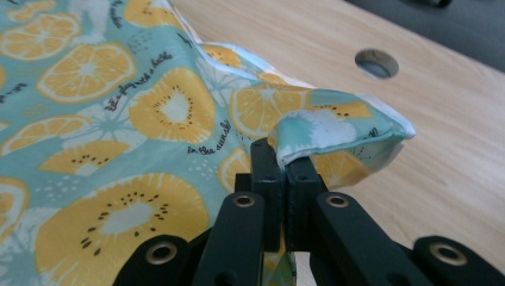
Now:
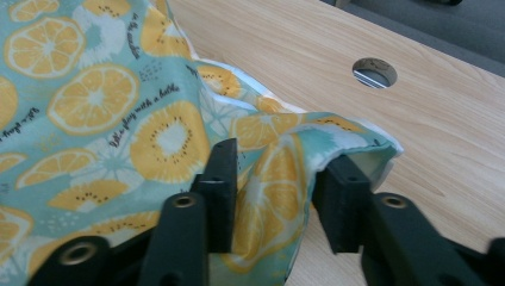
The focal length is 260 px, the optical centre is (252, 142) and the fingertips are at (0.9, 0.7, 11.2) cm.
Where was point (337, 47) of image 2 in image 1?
[339, 37]
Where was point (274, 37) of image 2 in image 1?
[276, 25]
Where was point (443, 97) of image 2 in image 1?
[444, 89]
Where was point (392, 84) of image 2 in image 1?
[393, 75]
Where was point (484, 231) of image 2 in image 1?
[485, 220]
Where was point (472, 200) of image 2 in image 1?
[473, 190]
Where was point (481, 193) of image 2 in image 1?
[482, 183]
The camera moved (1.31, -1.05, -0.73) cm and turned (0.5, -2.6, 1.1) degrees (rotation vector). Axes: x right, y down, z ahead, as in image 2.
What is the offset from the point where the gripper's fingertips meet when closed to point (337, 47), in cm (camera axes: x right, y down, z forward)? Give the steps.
Same point in image 1: (339, 37)
Lens distortion: small
With the camera's turn undone = (339, 37) rotated by (-0.5, 2.6, -1.1) degrees = (350, 36)
Disparity in x = 350 - 337 = 13 px
Pixels from centre = 350 - 252 = 98 px
Depth = (focal length × move right - pixels from centre × move ahead) / disparity = (260 × 1.31 - 98 × (-0.73)) / 13 = (340.6 - (-71.54)) / 13 = 412.14 / 13 = 31.7 cm
Right of the camera ≈ 10.5 cm
Down from the camera ≈ -11.7 cm
From the fingertips = (right, down, depth) - fingertips = (10.5, -11.7, 31.7) - (0.9, 0.7, 11.2) = (9.6, -12.4, 20.5) cm
If I closed now, would that point be between the fingertips? no
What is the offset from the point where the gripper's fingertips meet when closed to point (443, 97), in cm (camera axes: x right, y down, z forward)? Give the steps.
Same point in image 1: (444, 89)
Lens distortion: small
With the camera's turn undone = (444, 89) rotated by (-0.5, 2.6, -1.1) degrees = (461, 86)
Disparity in x = 461 - 443 = 18 px
Pixels from centre = 461 - 252 = 209 px
Depth = (focal length × move right - pixels from centre × move ahead) / disparity = (260 × 1.31 - 209 × (-0.73)) / 18 = (340.6 - (-152.57)) / 18 = 493.17 / 18 = 27.4 cm
Right of the camera ≈ 20.4 cm
Down from the camera ≈ -4.9 cm
From the fingertips = (right, down, depth) - fingertips = (20.4, -4.9, 27.4) - (0.9, 0.7, 11.2) = (19.5, -5.6, 16.2) cm
If I closed now, would that point be between the fingertips? no
